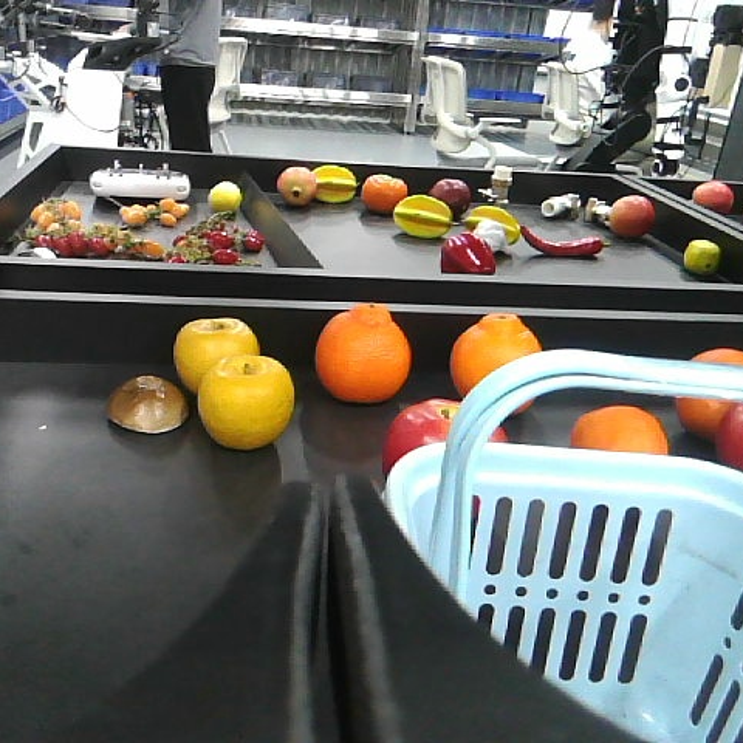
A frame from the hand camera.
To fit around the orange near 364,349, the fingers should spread 9 cm.
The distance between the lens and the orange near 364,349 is 72 cm.
